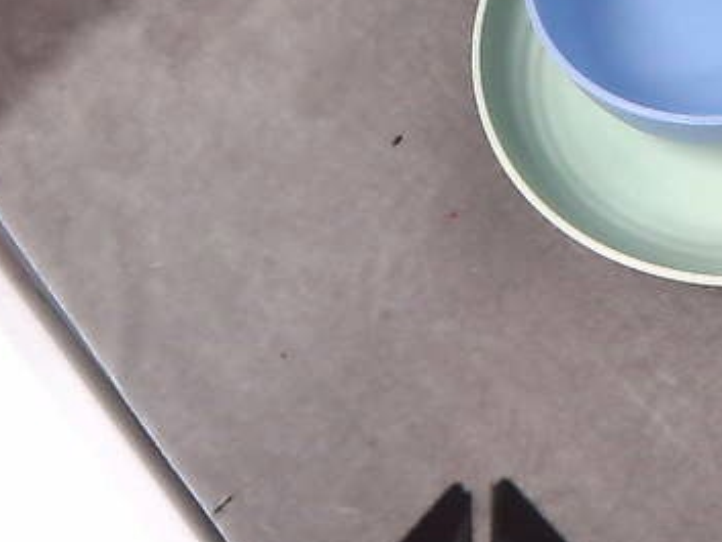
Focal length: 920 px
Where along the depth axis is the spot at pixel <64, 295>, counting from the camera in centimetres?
41.3
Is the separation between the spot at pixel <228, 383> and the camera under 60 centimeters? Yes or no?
yes
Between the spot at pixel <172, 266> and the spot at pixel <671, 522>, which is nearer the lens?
spot at pixel <671, 522>
